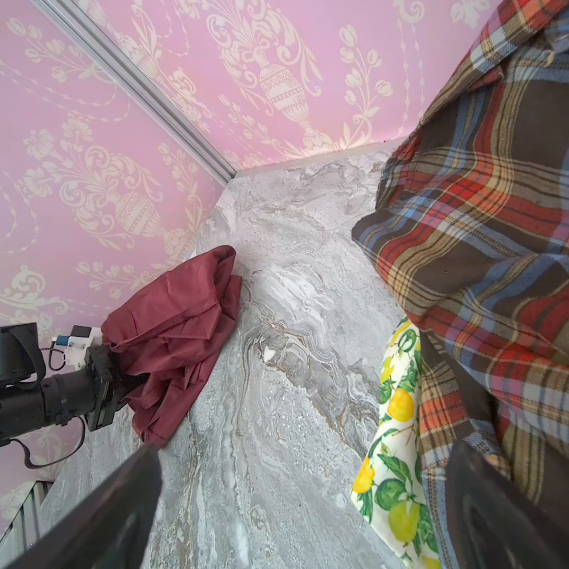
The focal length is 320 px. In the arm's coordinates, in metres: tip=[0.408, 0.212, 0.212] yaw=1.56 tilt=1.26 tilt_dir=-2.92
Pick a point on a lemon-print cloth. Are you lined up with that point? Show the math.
Lemon-print cloth: pixel (394, 432)
Spot straight below the gripper: (466, 522)
Offset right in the image ≈ -0.021 m
Offset up in the image ≈ 0.046 m
Image right, in the arm's axes = (cos(yaw), sin(yaw)) = (cos(1.56), sin(1.56)) = (0.011, 1.000)
Image up, in the arm's axes = (-sin(yaw), cos(yaw)) = (-1.000, 0.011)
Move = offset right × image right + offset up × image up = -0.021 × (0.011, 1.000) + 0.046 × (-1.000, 0.011) = (-0.046, -0.020) m
Target = tip + move = (0.408, 0.212) + (-0.046, -0.020) = (0.362, 0.192) m
Distance to move = √((-0.046)² + (-0.020)²) = 0.050 m
Lined up (within 0.02 m)? 0.050 ≥ 0.02, so no
